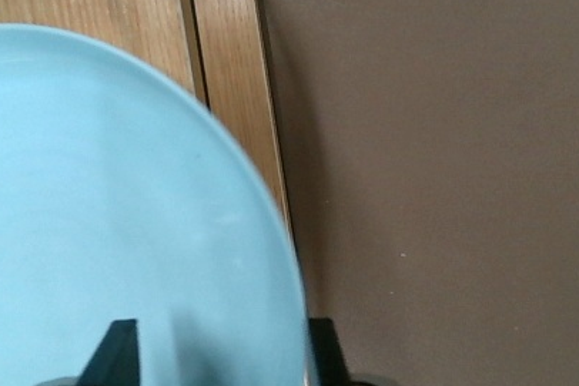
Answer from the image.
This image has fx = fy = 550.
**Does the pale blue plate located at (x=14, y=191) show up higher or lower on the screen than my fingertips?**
higher

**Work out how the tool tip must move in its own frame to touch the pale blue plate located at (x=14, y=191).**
left 7.2 cm / up 4.1 cm / forward 2.9 cm

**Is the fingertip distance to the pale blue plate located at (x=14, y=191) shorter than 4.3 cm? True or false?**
false

